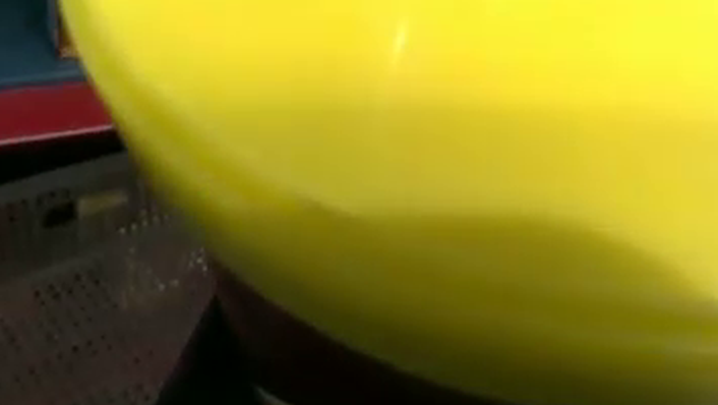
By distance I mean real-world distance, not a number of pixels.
So how far is the spot at pixel 125,241 from the spot at pixel 31,283? ~8.2 cm
The spot at pixel 135,387 closer than 100 cm to the lens? yes
What distance is the spot at pixel 31,283 from the camera at? ~54.9 cm
